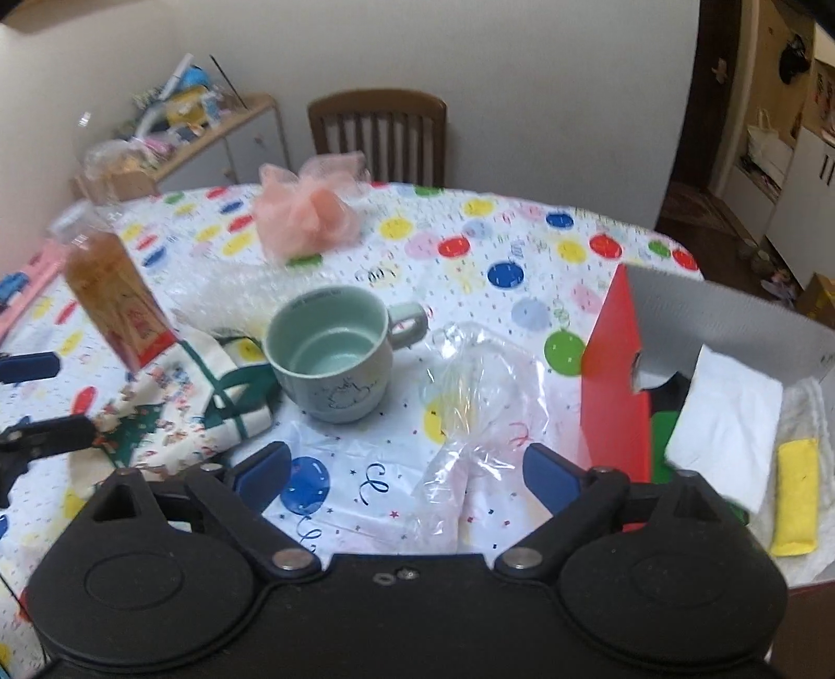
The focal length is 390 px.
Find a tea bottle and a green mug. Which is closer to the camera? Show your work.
Tea bottle: pixel (112, 298), depth ≈ 25.4 cm
Green mug: pixel (334, 355), depth ≈ 31.2 cm
Depths: 25.4 < 31.2
Closer: tea bottle
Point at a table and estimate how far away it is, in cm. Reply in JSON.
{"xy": [461, 279], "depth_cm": 39.2}
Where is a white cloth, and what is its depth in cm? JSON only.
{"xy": [726, 418], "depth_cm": 19.5}
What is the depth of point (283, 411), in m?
0.297
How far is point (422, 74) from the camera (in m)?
0.897
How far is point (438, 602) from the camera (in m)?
0.048
